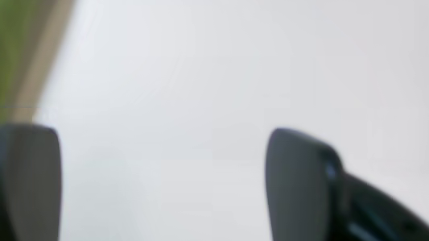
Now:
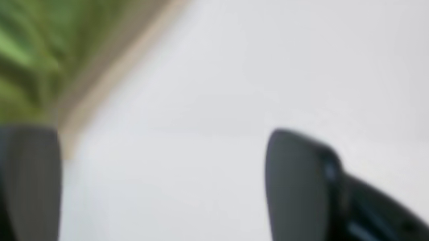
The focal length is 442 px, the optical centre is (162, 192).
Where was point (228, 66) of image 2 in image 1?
[257, 94]
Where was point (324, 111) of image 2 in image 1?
[364, 148]
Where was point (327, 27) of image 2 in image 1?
[371, 51]
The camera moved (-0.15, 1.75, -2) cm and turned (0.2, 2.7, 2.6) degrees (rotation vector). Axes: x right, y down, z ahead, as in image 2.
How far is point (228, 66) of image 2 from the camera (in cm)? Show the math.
In image 1: (257, 94)
Lens distortion: small
Corrected for the turn = (257, 94) rotated by (-0.2, -2.7, -2.6) degrees = (231, 93)
Parallax in y = 93 - 66 = 27 px
Pixels from centre = 93 - 192 = -99 px
Depth = (focal length * move down - pixels from centre * move ahead) / parallax = (442 * 1.75 - (-99) * (-2)) / 27 = (773.5 - 198) / 27 = 575.5 / 27 = 21.3 cm
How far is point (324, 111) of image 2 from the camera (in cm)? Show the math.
In image 1: (364, 148)
Lens distortion: small
Corrected for the turn = (364, 148) rotated by (-0.2, -2.7, -2.6) degrees = (337, 142)
Parallax in y = 142 - 111 = 31 px
Pixels from centre = 142 - 192 = -50 px
Depth = (focal length * move down - pixels from centre * move ahead) / parallax = (442 * 1.75 - (-50) * (-2)) / 31 = (773.5 - 100) / 31 = 673.5 / 31 = 21.7 cm
